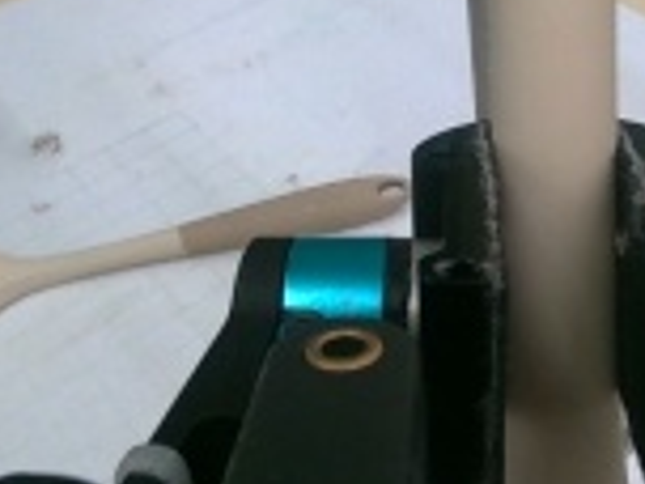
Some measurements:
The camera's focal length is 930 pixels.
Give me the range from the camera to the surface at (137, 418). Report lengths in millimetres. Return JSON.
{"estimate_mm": 417}
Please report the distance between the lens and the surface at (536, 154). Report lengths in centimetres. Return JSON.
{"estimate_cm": 9.2}
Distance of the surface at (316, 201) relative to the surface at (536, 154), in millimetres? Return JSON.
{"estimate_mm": 373}
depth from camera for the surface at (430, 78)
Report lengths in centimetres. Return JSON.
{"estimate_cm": 54.6}
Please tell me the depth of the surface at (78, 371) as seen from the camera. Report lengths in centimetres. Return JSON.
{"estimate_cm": 44.2}
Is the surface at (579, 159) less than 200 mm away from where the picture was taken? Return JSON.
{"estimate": true}
